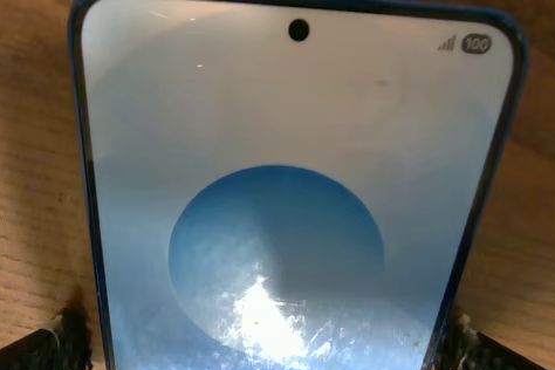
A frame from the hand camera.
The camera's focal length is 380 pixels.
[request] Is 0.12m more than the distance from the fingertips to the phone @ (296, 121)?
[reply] Yes
